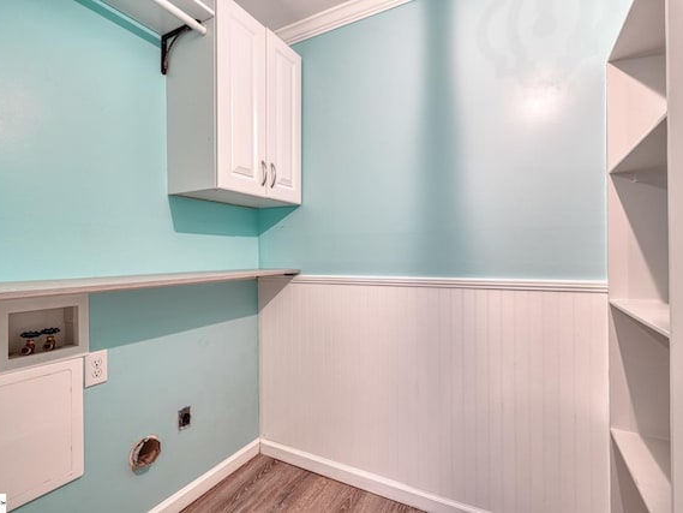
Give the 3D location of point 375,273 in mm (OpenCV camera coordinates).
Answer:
(170, 87, 1771)

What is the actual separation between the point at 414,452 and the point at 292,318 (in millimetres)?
917

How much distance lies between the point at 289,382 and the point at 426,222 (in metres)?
1.19

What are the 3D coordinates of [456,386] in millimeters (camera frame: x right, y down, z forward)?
(517, 585, 1566)

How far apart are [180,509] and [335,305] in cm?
121

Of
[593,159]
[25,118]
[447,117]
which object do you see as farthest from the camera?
[447,117]

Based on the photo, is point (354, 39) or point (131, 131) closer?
point (131, 131)

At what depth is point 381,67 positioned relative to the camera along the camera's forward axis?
5.73 feet

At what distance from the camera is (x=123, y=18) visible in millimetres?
1394

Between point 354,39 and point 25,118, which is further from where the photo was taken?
point 354,39

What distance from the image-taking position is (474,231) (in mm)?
1550

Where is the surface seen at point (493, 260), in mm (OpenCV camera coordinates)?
(662, 16, 1519)

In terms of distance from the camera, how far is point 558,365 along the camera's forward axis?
1400 mm

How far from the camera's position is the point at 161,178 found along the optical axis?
154 centimetres

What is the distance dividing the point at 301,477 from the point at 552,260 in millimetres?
1657

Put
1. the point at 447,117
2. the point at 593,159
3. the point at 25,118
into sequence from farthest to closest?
the point at 447,117
the point at 593,159
the point at 25,118

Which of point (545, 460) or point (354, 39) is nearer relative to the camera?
point (545, 460)

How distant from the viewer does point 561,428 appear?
1.39m

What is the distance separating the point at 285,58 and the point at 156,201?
39.7 inches

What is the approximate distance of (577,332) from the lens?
137 centimetres

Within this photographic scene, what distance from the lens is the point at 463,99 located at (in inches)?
61.6

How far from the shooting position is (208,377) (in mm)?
1767

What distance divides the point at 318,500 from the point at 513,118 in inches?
78.2
